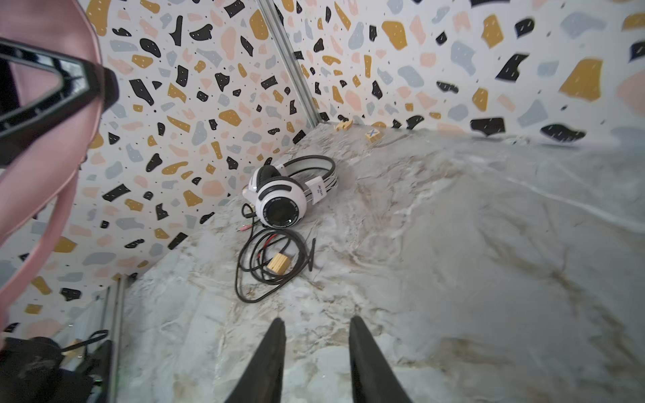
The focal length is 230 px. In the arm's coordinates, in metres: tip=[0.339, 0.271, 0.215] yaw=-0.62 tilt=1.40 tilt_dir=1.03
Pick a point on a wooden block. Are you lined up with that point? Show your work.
Wooden block: at (279, 263)
Spot straight below the gripper: below the picture
Offset right in the picture ≈ -0.142 m
Offset up in the picture ≈ 0.202 m
Picture right, in the arm's axes = (cos(yaw), sin(yaw)) = (cos(-0.62), sin(-0.62)) = (0.814, -0.581)
Picture up, in the arm's axes = (-sin(yaw), cos(yaw)) = (0.581, 0.814)
Move = offset right · picture right + offset up · picture up = -0.142 · (0.814, -0.581) + 0.202 · (0.581, 0.814) = (0.002, 0.247) m
Target = tip + move = (0.339, 0.271) + (0.002, 0.247) = (0.341, 0.518) m
Distance to move = √(0.002² + 0.247²) = 0.247 m
Lined up (within 0.02 m)? 0.247 ≥ 0.02, so no
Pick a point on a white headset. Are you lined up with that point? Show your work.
White headset: at (289, 195)
Spot straight below the gripper: below the picture
Offset right in the picture ≈ -0.099 m
Offset up in the picture ≈ 0.285 m
Picture right, in the arm's axes = (cos(yaw), sin(yaw)) = (cos(-0.62), sin(-0.62)) = (0.814, -0.581)
Picture up, in the arm's axes = (-sin(yaw), cos(yaw)) = (0.581, 0.814)
Move = offset right · picture right + offset up · picture up = -0.099 · (0.814, -0.581) + 0.285 · (0.581, 0.814) = (0.085, 0.290) m
Target = tip + move = (0.339, 0.271) + (0.085, 0.290) = (0.424, 0.561) m
Distance to move = √(0.085² + 0.290²) = 0.302 m
Lined up (within 0.02 m)? 0.302 ≥ 0.02, so no
